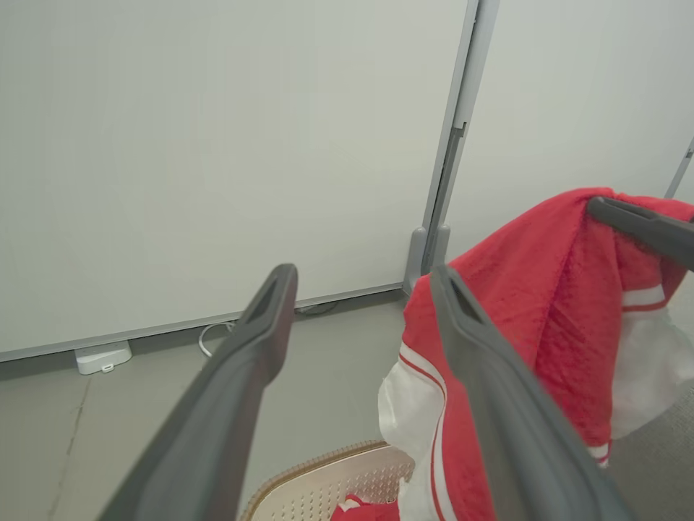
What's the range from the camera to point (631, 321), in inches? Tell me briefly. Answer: The depth is 6.5in.
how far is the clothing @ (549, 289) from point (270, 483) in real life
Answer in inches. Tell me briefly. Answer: Best guess: 15.3in.
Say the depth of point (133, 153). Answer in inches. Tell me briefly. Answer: It's about 22.9in away.
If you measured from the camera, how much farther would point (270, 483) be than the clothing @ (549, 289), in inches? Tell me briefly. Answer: Around 9.4in deeper.
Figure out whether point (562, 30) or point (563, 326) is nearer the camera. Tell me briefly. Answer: It looks like point (563, 326) is nearer.
